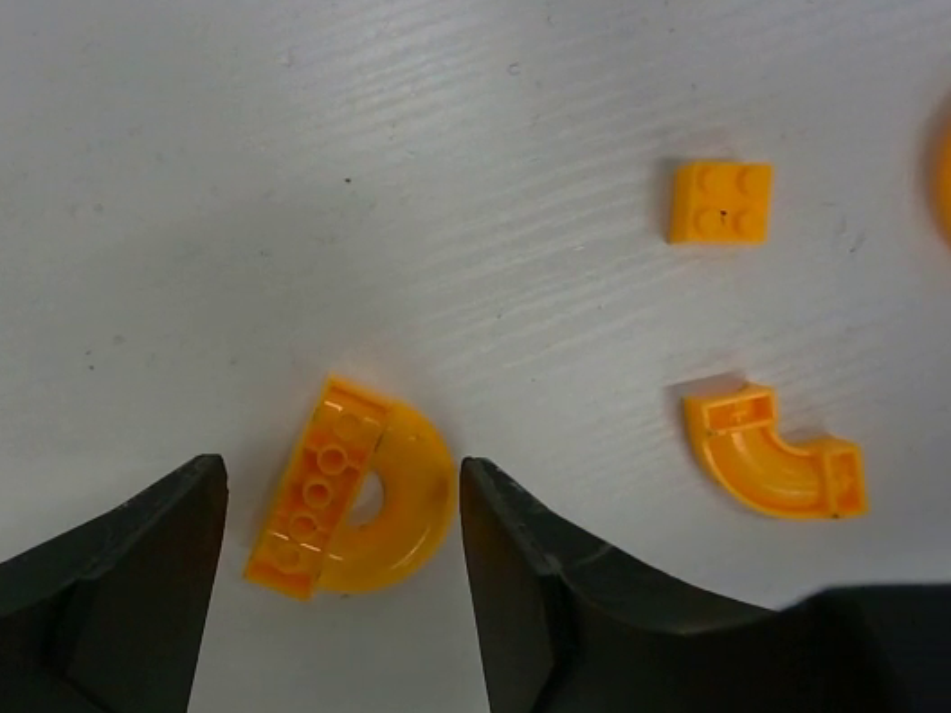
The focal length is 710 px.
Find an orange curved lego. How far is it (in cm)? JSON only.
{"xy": [797, 481], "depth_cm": 15.1}
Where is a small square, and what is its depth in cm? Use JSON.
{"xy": [721, 206], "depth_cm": 14.0}
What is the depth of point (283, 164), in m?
0.15
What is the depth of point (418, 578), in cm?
16.1
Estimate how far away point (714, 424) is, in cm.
14.9
